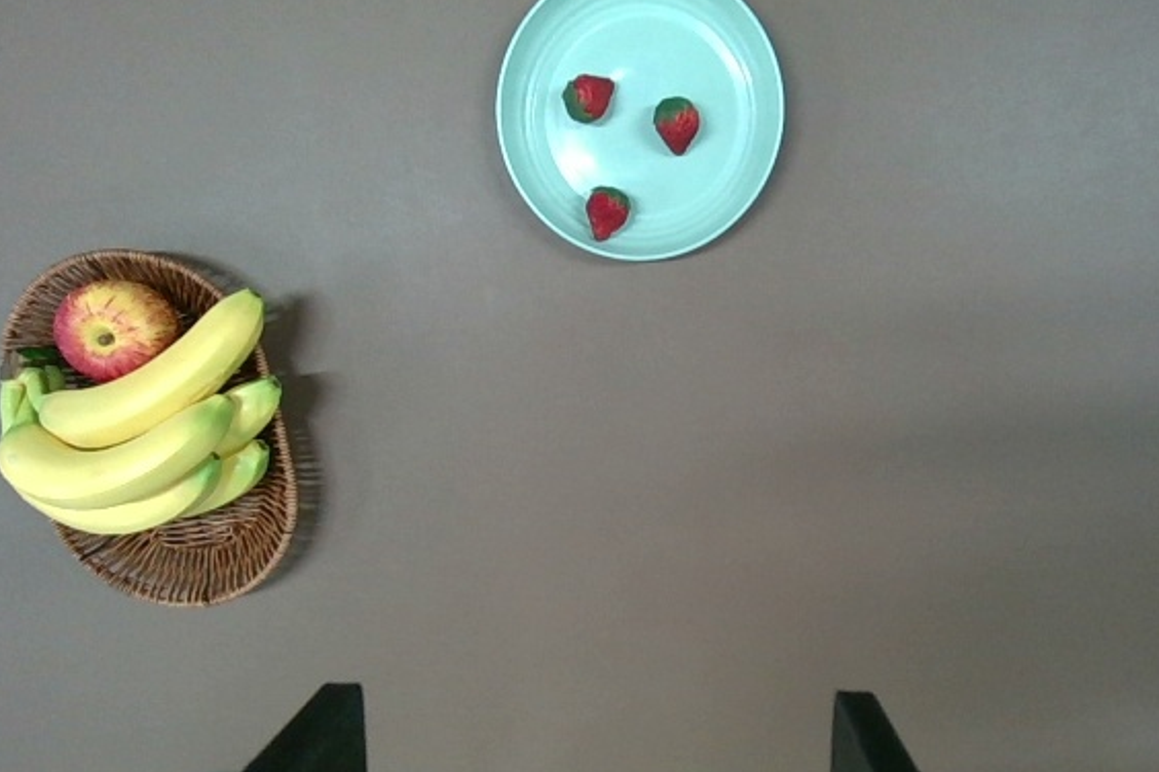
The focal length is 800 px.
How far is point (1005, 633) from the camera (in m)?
0.66
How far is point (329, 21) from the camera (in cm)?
55.7
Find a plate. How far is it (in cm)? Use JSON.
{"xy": [640, 21], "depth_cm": 55.2}
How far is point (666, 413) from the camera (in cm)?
62.0
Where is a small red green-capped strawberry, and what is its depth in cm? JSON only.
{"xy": [677, 120], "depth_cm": 54.1}
